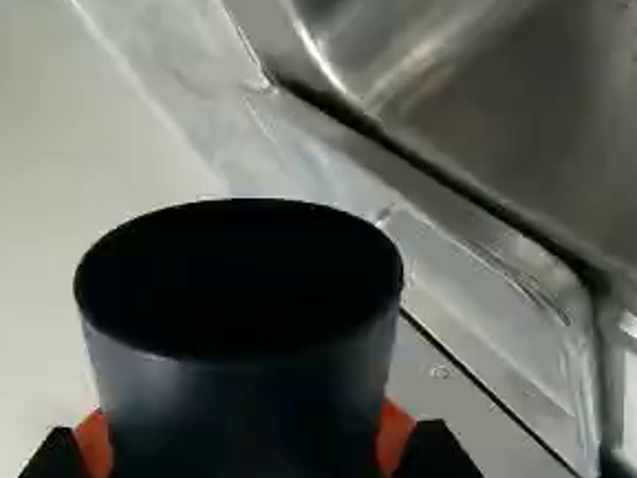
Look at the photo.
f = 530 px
Q1. Camera distance of the point at <411, 82>? Measure in inches. Roughly is fine.
A1. around 13 in

Q2. Camera distance of the point at <111, 3>? Measure in inches. Roughly is fine.
A2. around 15 in

Q3. Camera distance of the point at <69, 82>? Measure in inches. Roughly is fine.
A3. around 17 in

Q4. Camera distance of the point at <3, 435>? Measure in inches. Roughly is fine.
A4. around 21 in

Q5. Camera distance of the point at <466, 25>? Measure in inches. Roughly is fine.
A5. around 14 in

Q6. Camera distance of the point at <492, 87>? Measure in inches. Roughly is fine.
A6. around 13 in

Q7. Report the depth value at the point at <521, 267>. Measure in inches. Roughly is fine.
A7. around 9 in

Q8. What distance is there between the point at <492, 87> and the point at <466, 25>? Measure in inches. Roughly is fine.
A8. around 2 in

